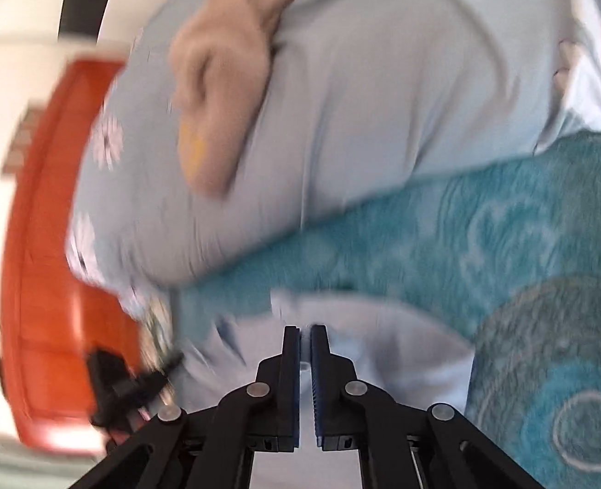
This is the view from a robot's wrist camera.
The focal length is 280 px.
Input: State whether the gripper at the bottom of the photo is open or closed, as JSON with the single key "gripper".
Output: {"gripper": "closed"}
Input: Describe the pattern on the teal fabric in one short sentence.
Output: It has swirls and large concentric circles in lighter and darker shades.
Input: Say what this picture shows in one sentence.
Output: A black gripper is over a pale cloth on a teal patterned fabric, near a grey-blue pillow with a beige, soft-looking item on it and a shiny reddish-brown panel to the left.
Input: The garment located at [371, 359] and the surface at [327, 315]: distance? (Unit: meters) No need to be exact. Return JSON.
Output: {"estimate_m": 0.05}
